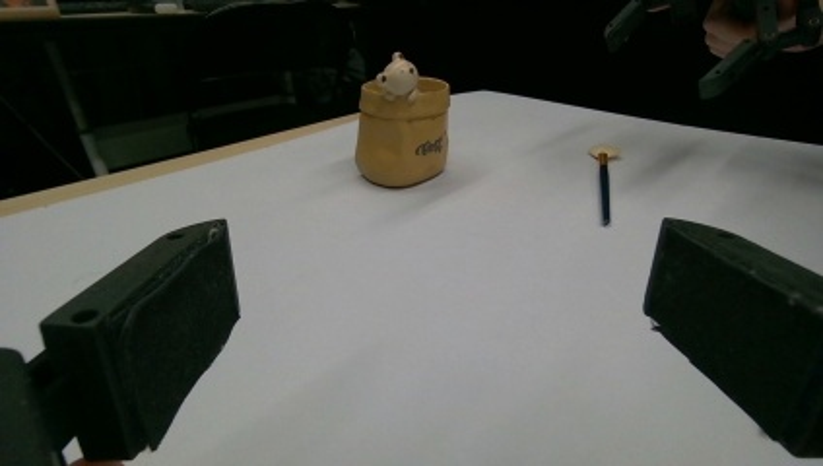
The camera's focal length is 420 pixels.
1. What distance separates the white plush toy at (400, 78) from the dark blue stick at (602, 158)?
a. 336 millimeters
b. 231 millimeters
b
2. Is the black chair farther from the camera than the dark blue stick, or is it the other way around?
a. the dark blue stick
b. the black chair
b
